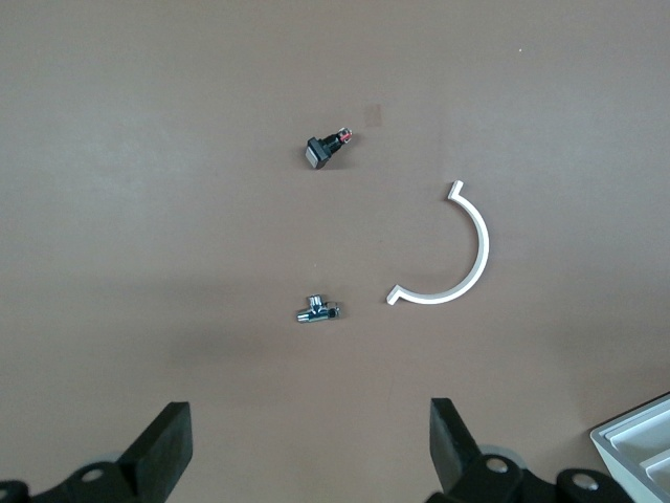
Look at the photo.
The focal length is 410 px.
whether the spot at column 650, row 31 is farther from the viewer than the spot at column 95, row 474
Options: Yes | No
Yes
Can you tell if the spot at column 138, row 224 is more than 90 cm away from the camera?
Options: Yes | No
No
How far is the spot at column 549, row 129 from where the picture was taken?
Options: 36.3 cm | 55.0 cm | 126.0 cm | 83.2 cm
55.0 cm
Let me check the distance from the spot at column 95, row 474 to the spot at column 76, row 435.
Options: 125.3 cm | 67.1 cm | 233.9 cm
67.1 cm
